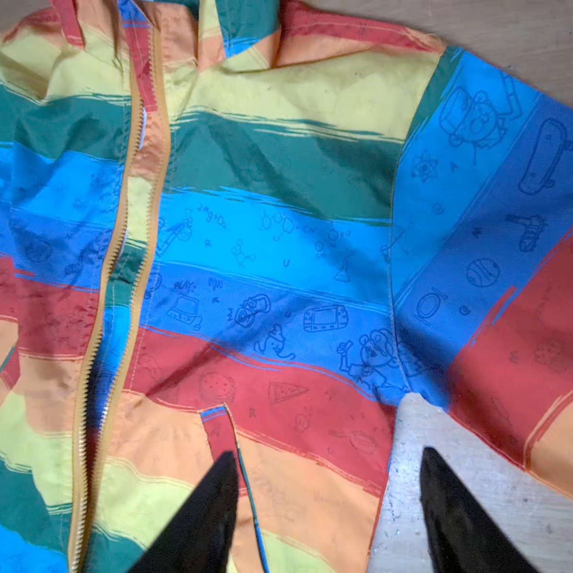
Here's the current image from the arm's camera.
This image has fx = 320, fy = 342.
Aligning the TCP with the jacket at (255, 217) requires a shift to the left.
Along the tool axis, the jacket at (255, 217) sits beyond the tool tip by 17.5 centimeters.
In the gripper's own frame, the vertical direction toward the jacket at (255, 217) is up.
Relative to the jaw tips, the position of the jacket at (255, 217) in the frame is higher.
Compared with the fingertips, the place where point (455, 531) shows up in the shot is lower.
